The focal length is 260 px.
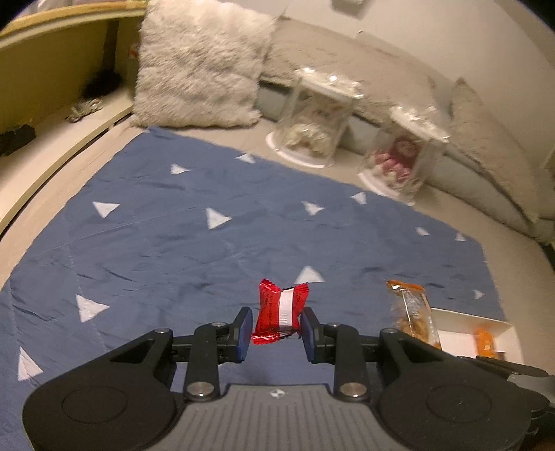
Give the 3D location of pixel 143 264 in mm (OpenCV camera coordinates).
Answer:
(-170, 14, 299)

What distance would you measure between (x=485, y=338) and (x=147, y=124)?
84.4cm

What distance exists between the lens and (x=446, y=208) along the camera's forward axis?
0.748 meters

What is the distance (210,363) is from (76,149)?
21.22 inches

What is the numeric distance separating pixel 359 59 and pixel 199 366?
977 mm

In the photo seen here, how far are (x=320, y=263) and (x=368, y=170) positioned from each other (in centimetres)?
41.3

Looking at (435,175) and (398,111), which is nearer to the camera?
(398,111)

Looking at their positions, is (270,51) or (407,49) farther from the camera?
(407,49)

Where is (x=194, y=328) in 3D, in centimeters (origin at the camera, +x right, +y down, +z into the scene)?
(-9.4, 8.5, 27.7)

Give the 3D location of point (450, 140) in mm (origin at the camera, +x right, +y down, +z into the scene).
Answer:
(660, -430, 752)

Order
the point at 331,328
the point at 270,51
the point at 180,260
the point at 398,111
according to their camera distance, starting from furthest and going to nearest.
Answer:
1. the point at 270,51
2. the point at 398,111
3. the point at 180,260
4. the point at 331,328

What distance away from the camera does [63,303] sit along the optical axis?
219mm

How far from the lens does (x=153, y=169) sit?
0.407m

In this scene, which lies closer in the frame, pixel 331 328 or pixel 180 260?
pixel 331 328

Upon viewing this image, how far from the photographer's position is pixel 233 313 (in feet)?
1.013

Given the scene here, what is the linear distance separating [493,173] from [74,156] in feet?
4.466

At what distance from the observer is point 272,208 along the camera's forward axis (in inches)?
17.82

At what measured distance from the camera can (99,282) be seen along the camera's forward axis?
10.12 inches

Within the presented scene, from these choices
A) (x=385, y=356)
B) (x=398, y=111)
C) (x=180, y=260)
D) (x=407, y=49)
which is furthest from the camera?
(x=407, y=49)

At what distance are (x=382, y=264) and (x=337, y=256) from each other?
9.0cm

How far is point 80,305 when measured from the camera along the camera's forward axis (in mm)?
229

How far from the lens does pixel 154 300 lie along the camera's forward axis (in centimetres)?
27.6

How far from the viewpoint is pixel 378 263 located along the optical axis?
17.11 inches
